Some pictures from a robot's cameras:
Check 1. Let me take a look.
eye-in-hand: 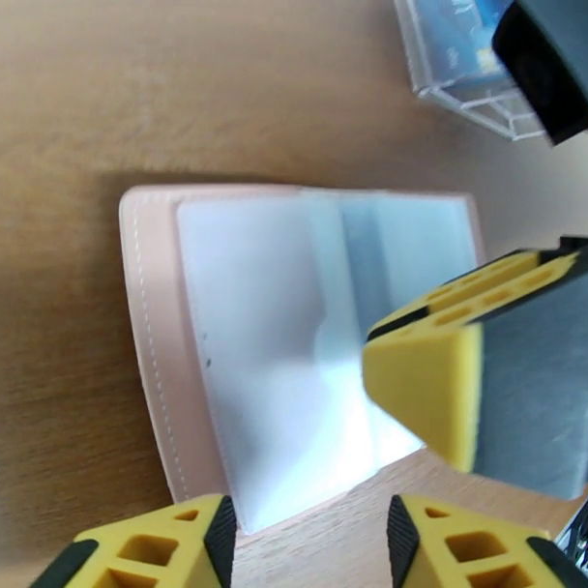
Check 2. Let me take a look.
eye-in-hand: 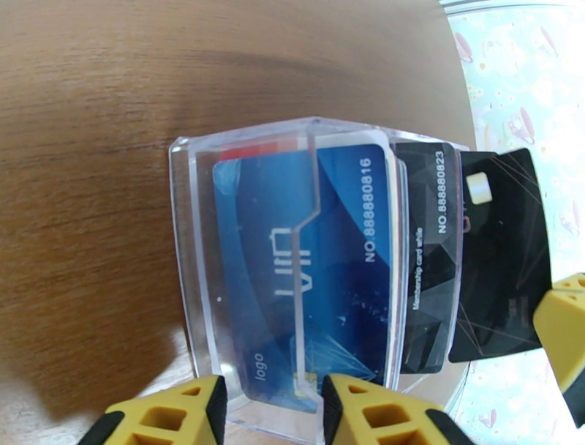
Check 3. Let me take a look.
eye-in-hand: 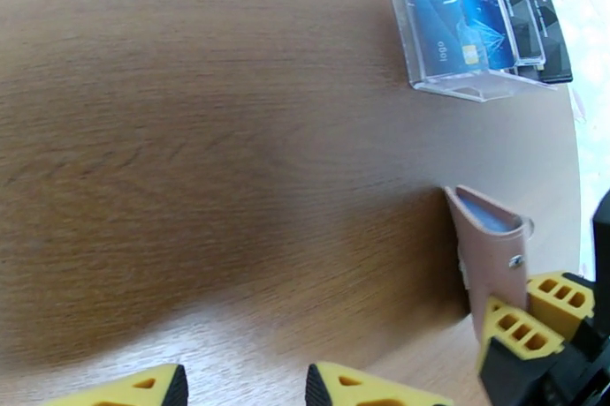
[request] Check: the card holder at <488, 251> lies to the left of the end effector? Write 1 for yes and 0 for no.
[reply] 0
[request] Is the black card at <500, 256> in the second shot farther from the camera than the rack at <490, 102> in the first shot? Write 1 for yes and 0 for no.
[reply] 0
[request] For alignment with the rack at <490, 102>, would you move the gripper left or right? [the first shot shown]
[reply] right
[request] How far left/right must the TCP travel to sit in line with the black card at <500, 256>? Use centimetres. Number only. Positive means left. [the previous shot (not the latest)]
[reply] -8.8
